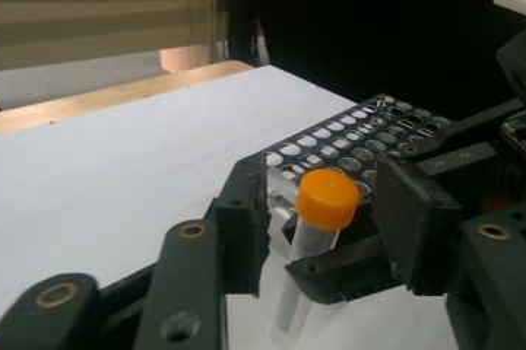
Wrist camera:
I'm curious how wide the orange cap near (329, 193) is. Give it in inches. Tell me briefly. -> The width of the orange cap near (329, 193) is 0.8 in.
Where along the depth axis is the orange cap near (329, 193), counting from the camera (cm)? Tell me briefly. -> The orange cap near (329, 193) is at a depth of 10.4 cm.
